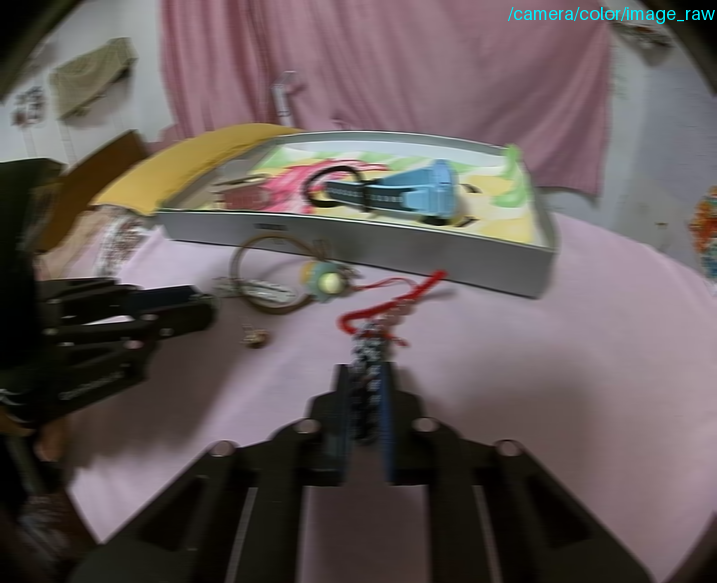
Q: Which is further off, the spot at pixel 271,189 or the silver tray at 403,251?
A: The spot at pixel 271,189
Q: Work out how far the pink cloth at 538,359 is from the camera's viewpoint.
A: 12.4cm
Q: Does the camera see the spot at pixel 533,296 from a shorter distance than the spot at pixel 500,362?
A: No
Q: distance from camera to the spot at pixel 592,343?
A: 12.5cm
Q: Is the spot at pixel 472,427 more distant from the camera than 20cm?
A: No
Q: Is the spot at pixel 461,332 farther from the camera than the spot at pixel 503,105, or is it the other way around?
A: The spot at pixel 503,105
